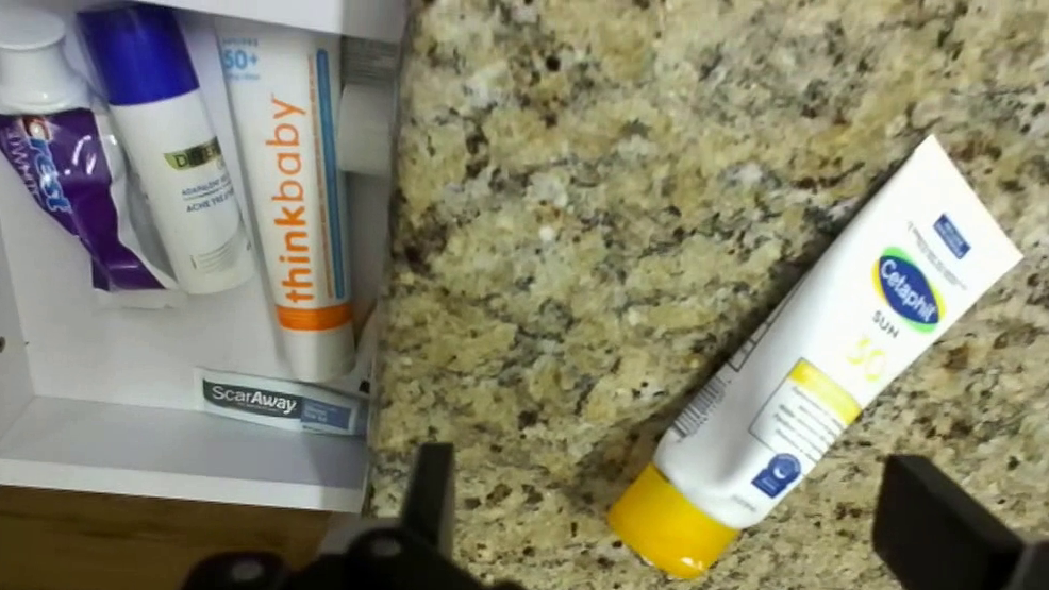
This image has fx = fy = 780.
Question: If a divider is placed between the bottle at (139,54) and the tube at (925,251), on which side of it in the image does the tube end up, left or right?
Answer: Right

Question: To correct an aim that landed on the bottle at (139,54) when the tube was the target, which way in the image should it move, right or left?
Answer: Right

